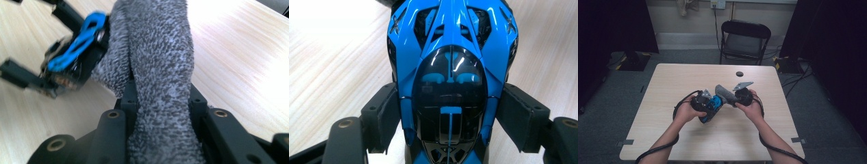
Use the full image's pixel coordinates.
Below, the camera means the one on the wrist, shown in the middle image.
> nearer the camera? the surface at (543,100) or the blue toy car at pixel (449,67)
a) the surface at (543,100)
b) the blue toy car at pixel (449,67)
b
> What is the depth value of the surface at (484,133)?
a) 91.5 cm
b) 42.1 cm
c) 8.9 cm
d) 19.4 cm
c
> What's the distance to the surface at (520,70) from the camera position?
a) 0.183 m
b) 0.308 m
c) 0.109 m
a
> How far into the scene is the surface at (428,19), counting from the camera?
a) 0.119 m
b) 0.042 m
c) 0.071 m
c
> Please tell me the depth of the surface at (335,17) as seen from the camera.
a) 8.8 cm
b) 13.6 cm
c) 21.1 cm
c
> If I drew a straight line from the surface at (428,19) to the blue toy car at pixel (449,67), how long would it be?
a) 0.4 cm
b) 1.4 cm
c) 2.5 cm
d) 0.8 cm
c
